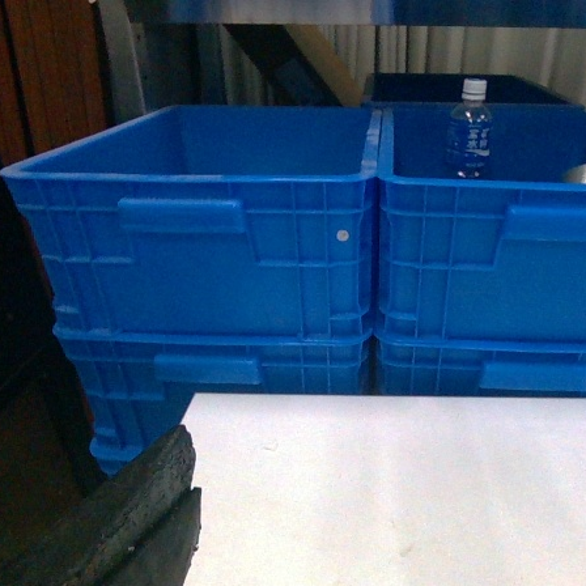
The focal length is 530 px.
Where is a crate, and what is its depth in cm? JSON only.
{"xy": [189, 219], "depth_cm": 42.7}
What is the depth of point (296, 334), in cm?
49.9
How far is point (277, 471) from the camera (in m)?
0.433
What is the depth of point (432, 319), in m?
0.497
